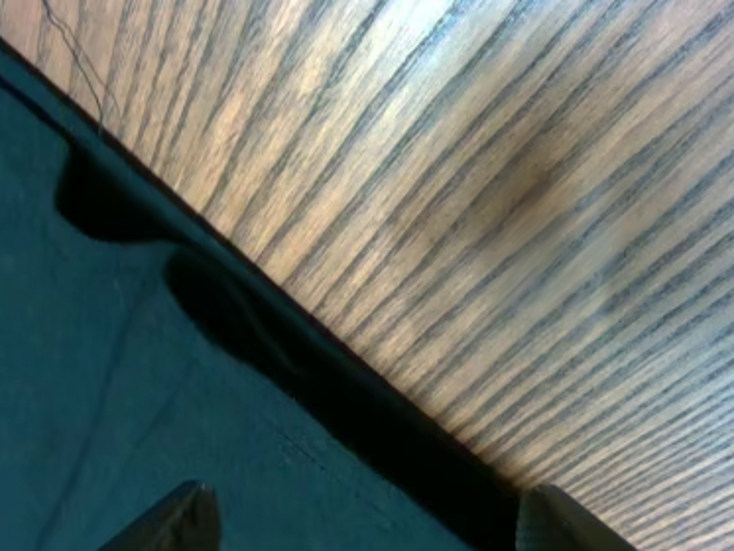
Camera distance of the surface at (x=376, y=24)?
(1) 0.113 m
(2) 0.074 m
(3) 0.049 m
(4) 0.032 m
(1)

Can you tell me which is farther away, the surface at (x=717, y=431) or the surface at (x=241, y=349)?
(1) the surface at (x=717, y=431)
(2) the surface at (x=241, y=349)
(2)

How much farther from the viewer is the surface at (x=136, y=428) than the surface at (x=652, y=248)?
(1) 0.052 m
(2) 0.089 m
(2)

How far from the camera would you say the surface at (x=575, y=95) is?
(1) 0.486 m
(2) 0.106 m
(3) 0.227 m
(2)

